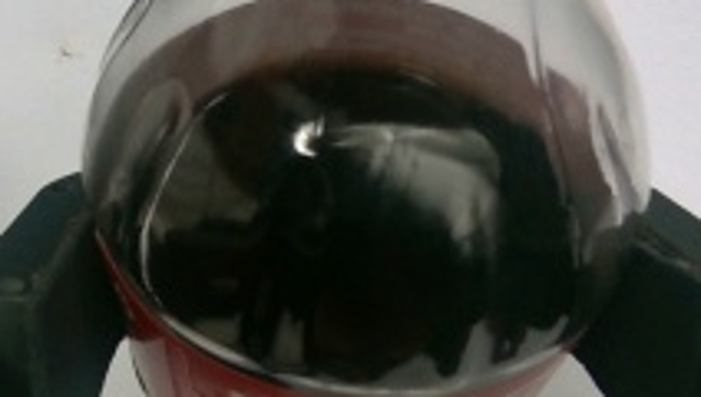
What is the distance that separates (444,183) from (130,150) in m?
0.033

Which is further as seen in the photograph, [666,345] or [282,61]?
[666,345]

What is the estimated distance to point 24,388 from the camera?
0.071m

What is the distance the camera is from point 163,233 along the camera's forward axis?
0.072m

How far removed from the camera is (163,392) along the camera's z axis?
0.088 metres

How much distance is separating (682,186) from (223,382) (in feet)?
0.702

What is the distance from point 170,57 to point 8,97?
8.65 inches

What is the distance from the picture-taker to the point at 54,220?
8.5 cm

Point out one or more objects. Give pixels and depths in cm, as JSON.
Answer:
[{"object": "bottle", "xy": [365, 223], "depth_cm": 6.9}]

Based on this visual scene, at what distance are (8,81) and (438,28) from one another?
9.65 inches

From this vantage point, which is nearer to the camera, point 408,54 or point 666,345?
point 408,54

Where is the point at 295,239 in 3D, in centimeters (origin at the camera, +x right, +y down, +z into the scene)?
(-0.5, 0.4, 6.9)

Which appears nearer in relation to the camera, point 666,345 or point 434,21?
point 434,21

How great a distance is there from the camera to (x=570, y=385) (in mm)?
206

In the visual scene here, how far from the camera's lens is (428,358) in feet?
0.237

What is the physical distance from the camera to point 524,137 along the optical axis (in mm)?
71

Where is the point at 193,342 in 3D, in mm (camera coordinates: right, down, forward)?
(-16, 15, 73)

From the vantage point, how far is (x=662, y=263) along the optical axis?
0.285 feet
